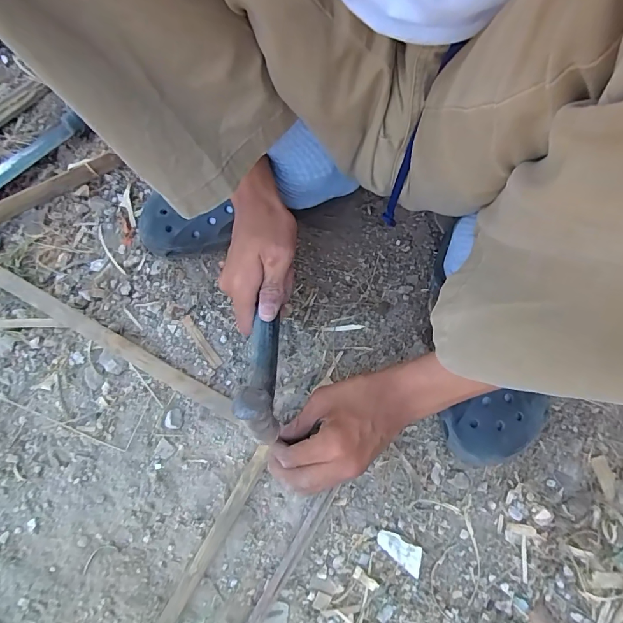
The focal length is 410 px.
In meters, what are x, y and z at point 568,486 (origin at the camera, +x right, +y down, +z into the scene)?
(0.257, 0.175, 0.408)

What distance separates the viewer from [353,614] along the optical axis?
380mm

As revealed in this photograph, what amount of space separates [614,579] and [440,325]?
0.296 metres

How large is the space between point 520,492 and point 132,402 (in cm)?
41.6

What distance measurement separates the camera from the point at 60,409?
445mm

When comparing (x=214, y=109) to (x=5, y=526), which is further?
(x=5, y=526)

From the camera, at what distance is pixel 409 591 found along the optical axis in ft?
1.289

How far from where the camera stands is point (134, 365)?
45.9 cm

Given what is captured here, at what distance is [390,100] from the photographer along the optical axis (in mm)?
321

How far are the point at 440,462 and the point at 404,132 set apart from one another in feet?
1.054

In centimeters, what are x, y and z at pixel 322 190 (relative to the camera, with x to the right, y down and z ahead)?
(1.2, -13.8, 46.6)

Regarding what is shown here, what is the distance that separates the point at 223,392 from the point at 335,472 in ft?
0.540

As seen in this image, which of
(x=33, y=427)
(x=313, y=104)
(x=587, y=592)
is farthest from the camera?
(x=33, y=427)

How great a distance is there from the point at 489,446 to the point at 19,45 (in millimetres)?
450

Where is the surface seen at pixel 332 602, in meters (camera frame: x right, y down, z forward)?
(0.020, 0.272, 0.381)

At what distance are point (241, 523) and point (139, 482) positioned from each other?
11.5 centimetres

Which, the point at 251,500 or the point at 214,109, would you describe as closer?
the point at 214,109

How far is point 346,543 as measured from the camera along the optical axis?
398mm

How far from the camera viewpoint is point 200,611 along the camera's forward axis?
15.08 inches

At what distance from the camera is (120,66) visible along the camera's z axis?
0.823 feet

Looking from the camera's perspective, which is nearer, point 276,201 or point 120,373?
point 276,201

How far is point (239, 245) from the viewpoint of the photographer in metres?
0.409

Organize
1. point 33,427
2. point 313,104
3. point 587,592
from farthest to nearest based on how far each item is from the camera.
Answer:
point 33,427 > point 587,592 > point 313,104
